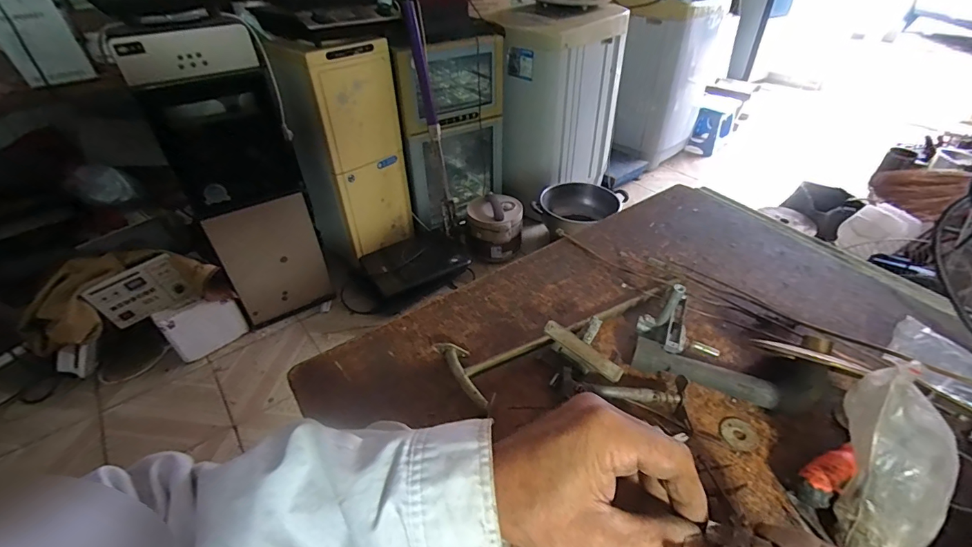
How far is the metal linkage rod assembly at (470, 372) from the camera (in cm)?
43.4
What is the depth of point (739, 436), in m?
0.35
